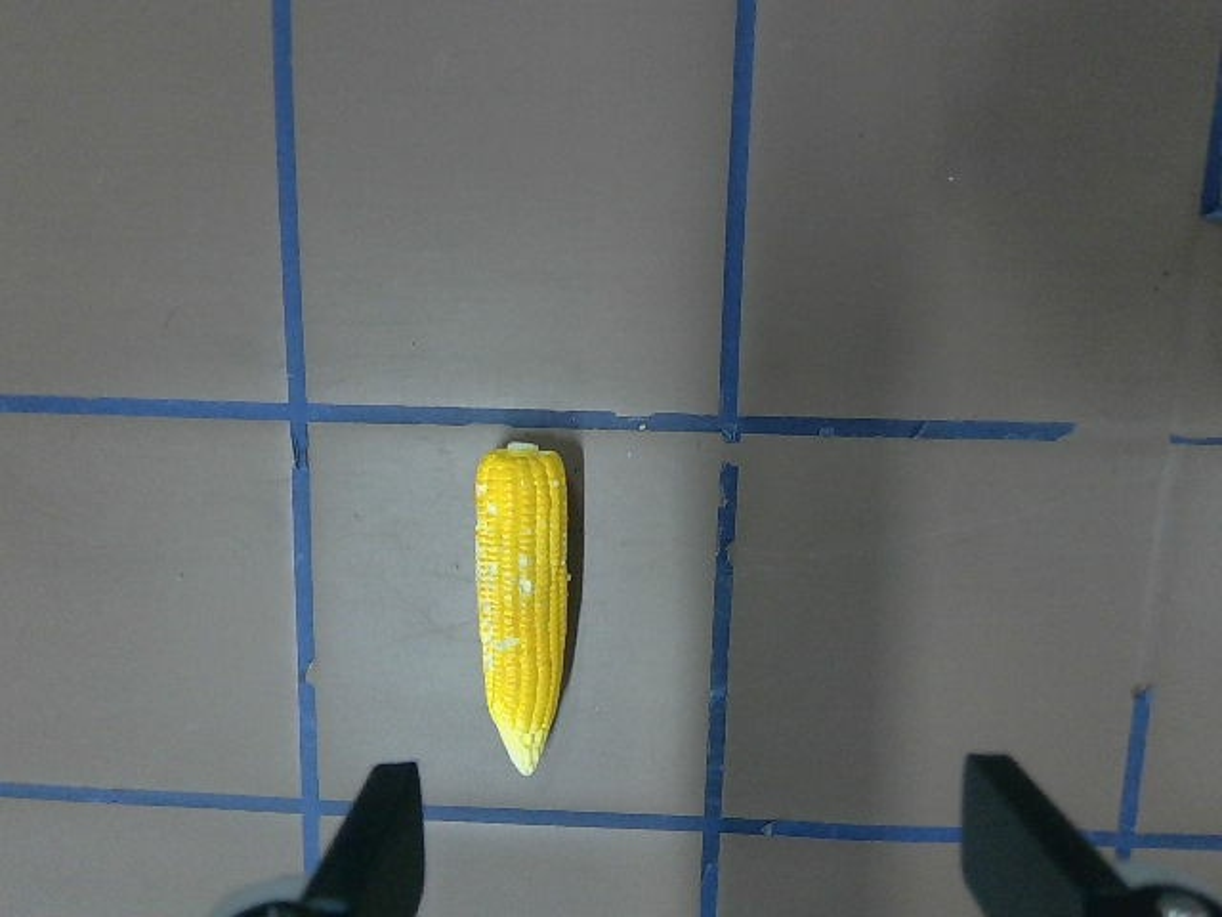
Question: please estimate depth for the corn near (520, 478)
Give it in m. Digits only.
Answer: 0.442

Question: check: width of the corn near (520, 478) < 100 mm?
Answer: Yes.

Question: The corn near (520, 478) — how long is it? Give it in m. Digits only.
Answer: 0.184

